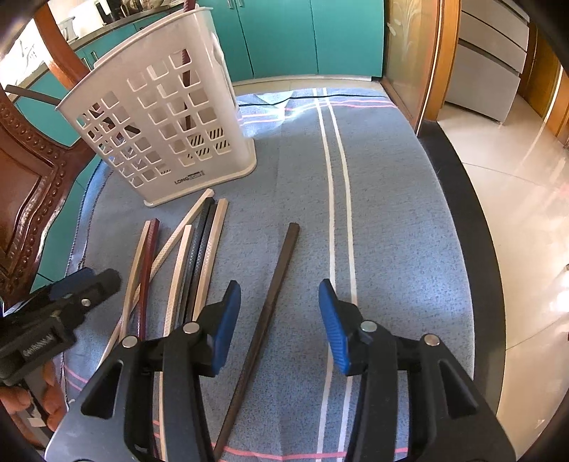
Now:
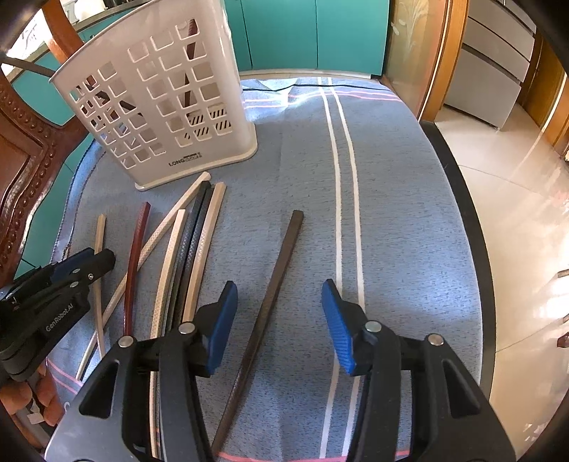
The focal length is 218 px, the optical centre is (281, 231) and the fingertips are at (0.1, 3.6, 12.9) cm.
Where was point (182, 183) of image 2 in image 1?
[188, 199]
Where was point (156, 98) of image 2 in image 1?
[158, 123]
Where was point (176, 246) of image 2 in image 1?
[185, 259]
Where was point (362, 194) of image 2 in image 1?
[356, 204]
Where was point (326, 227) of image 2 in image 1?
[321, 238]
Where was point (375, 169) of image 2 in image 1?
[368, 179]
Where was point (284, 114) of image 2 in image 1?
[281, 128]
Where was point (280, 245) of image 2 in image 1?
[278, 256]
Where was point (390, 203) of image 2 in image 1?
[382, 211]
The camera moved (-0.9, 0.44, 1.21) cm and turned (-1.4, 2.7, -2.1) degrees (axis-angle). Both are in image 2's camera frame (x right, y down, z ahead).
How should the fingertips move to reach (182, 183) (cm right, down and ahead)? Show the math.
Match in image 1: (188, 199)
Lens distortion: small
Corrected for the turn = (188, 199) rotated by (1.4, -2.7, 2.1) degrees = (177, 189)
Disparity in y = 189 - 183 = 6 px, too small to triangulate
Depth by eye ≈ 17.8 cm
Right of the camera ≈ -8.9 cm
Down from the camera ≈ -4.3 cm
Offset = (right, down, depth) - fingertips = (-8.9, -4.3, 17.8) - (0.1, 3.6, 12.9) = (-9.0, -7.9, 4.9) cm
Is that point where the fingertips would close? no
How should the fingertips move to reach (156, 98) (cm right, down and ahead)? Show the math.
Match in image 1: (158, 123)
Lens distortion: too large to triangulate
Depth by eye ≈ 11.2 cm
Right of the camera ≈ -8.7 cm
Down from the camera ≈ -9.2 cm
Offset = (right, down, depth) - fingertips = (-8.7, -9.2, 11.2) - (0.1, 3.6, 12.9) = (-8.8, -12.8, -1.7) cm
Is that point where the fingertips would close? no
